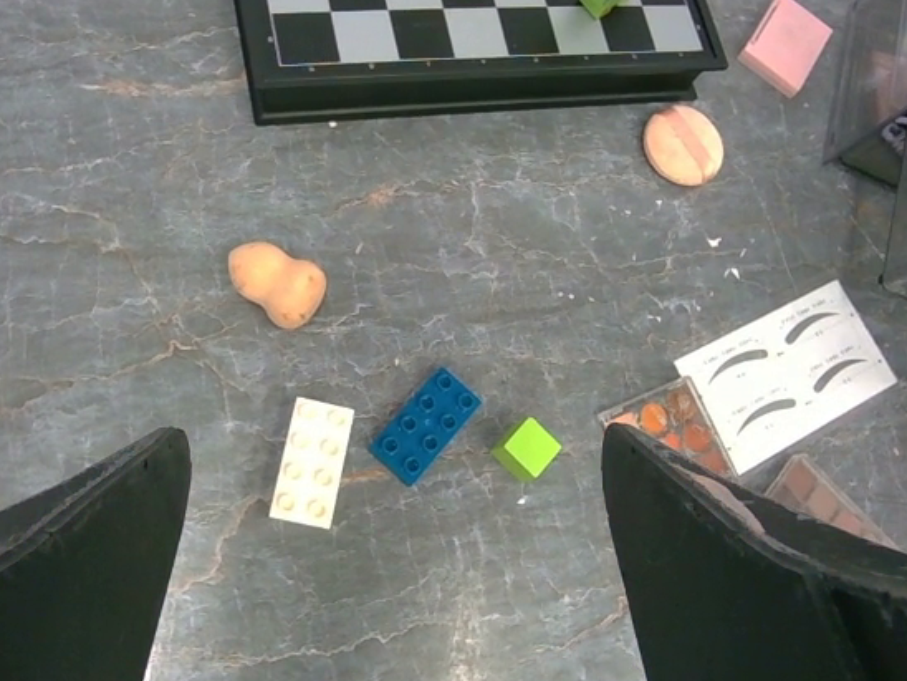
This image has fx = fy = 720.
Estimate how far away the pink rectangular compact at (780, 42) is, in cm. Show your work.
Physical size ≈ 5.2 cm
Edges: (758, 28), (815, 63)
Size in pixels = √((815 - 758)² + (63 - 28)²) = 67 px
Depth = focal length × physical size / size in pixels = 720 × 5.2 / 67 = 55.9 cm
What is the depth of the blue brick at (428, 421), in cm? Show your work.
Physical size ≈ 6.4 cm
Edges: (389, 469), (461, 383)
Size in pixels = √((461 - 389)² + (469 - 383)²) = 112 px
Depth = focal length × physical size / size in pixels = 720 × 6.4 / 112 = 41.1 cm
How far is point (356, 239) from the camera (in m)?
0.429
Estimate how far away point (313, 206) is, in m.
0.428
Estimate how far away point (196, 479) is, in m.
0.374
